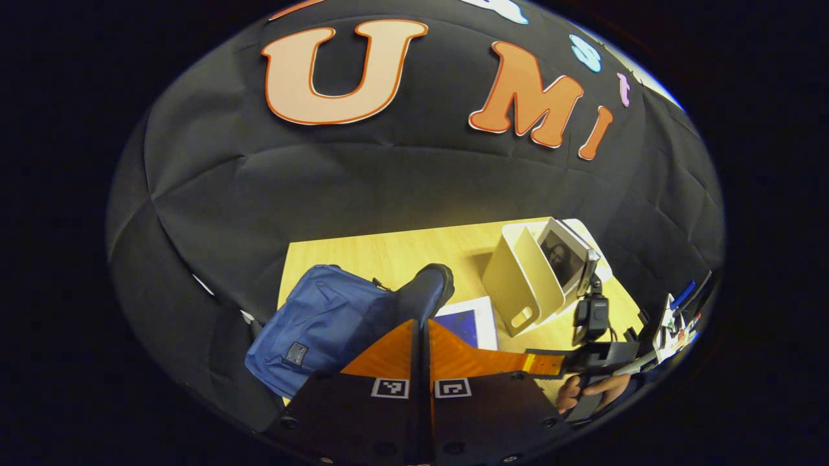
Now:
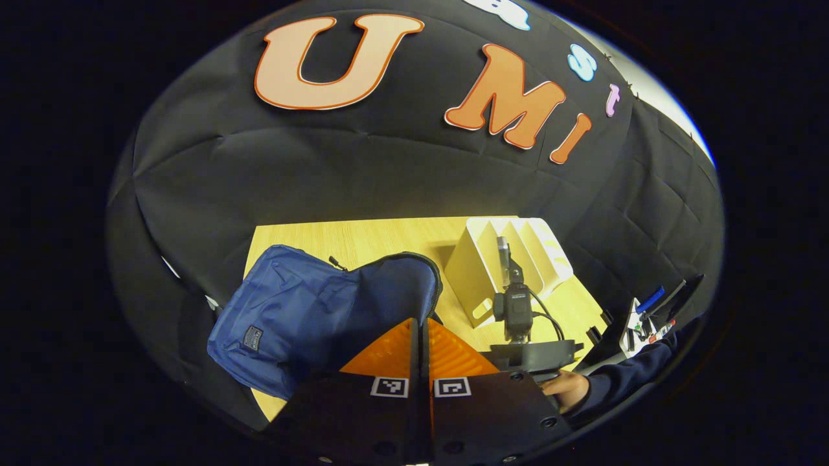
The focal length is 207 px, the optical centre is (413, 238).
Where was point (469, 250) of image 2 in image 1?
[506, 257]
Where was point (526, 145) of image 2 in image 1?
[554, 143]
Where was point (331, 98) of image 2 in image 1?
[351, 111]
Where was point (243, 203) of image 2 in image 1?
[273, 220]
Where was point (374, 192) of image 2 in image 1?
[406, 203]
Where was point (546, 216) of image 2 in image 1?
[581, 216]
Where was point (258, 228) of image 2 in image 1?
[291, 244]
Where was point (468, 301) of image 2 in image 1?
[507, 311]
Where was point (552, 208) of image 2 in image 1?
[585, 206]
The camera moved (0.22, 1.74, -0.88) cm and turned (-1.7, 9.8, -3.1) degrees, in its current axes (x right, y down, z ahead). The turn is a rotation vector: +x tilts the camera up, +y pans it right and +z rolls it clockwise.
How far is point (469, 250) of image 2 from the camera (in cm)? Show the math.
Same point in image 1: (506, 257)
Lens distortion: small
Corrected for the turn = (506, 257) rotated by (1.7, -9.8, 3.1) degrees = (465, 254)
Shift in x = 465 − 469 = -4 px, too small to triangulate
Depth by eye ≈ 48.2 cm
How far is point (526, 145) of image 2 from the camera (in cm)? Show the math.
Same point in image 1: (554, 143)
Lens distortion: too large to triangulate
Depth by eye ≈ 55.1 cm
